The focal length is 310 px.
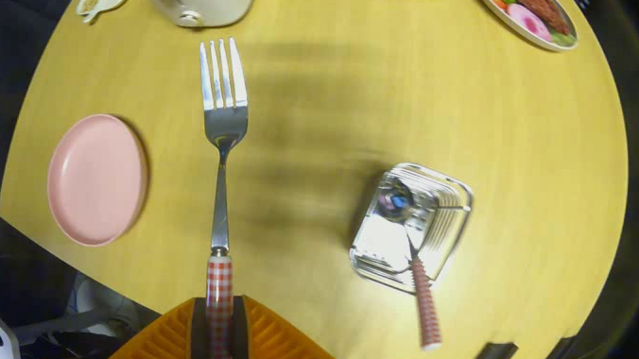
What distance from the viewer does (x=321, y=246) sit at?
1.082ft

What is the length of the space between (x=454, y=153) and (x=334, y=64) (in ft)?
0.592

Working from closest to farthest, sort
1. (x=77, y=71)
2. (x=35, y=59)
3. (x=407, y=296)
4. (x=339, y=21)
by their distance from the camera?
(x=407, y=296)
(x=339, y=21)
(x=77, y=71)
(x=35, y=59)

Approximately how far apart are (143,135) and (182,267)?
21.6 cm

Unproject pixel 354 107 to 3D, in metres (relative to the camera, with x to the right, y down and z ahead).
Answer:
(0.043, -0.092, 0.342)

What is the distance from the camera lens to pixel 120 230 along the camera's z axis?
34.9 centimetres

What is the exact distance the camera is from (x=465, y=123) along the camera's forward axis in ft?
1.067

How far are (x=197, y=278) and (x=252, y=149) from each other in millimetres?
193

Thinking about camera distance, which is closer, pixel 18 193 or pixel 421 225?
pixel 421 225

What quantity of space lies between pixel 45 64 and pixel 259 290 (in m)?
0.691

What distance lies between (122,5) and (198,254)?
562 mm

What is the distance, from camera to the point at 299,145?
0.345 m

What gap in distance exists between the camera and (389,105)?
338mm

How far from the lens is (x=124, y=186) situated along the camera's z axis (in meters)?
0.358

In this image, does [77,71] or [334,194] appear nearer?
[334,194]

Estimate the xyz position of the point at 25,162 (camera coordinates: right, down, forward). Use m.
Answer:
(-0.562, -0.043, 0.403)

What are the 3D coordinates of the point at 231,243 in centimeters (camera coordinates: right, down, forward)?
(-10.0, 8.5, 34.1)

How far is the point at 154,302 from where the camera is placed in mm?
343

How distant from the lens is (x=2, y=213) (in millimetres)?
399

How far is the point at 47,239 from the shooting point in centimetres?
36.7

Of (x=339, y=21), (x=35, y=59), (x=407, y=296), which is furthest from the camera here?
(x=35, y=59)

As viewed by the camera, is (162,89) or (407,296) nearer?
(407,296)

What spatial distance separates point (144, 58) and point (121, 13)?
178 millimetres
